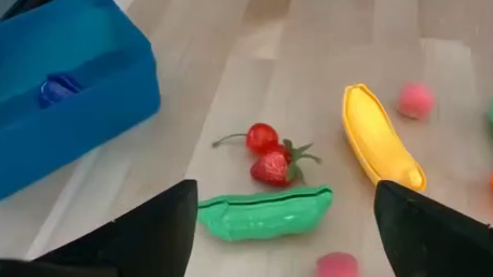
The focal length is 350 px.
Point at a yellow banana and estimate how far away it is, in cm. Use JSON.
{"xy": [382, 141], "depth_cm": 24.5}
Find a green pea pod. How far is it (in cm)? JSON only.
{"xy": [263, 212], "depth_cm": 22.5}
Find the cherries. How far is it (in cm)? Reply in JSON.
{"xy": [262, 139], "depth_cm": 26.7}
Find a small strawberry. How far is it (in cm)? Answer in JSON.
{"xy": [274, 167], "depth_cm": 24.6}
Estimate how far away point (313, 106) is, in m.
0.31
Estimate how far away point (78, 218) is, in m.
0.26
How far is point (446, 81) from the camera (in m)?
0.32
